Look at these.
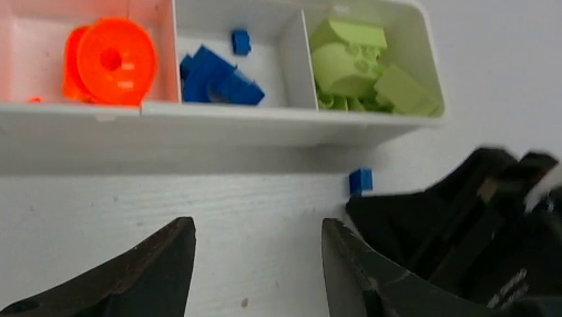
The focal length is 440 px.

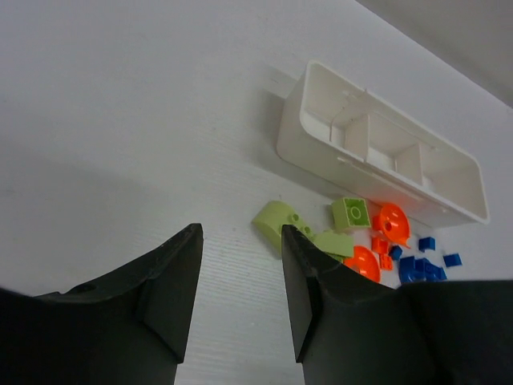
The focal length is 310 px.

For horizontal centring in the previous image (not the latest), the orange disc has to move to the right.
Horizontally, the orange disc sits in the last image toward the right.
